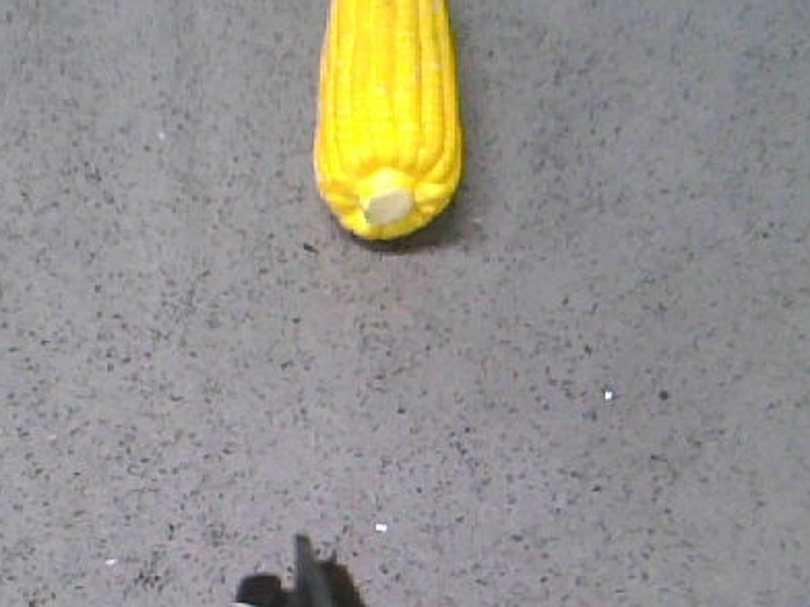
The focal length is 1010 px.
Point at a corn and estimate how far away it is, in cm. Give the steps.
Location: (391, 126)
Endpoints: (321, 73), (455, 73)
Size in the image = 455 − 321 = 134 px
Real size ≈ 4.7 cm
Distance = focal length × real size ÷ size in the image = 1010 × 4.7 ÷ 134 = 35.4 cm
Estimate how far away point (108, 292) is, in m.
0.343
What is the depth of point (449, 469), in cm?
30.3
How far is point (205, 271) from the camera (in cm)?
34.9
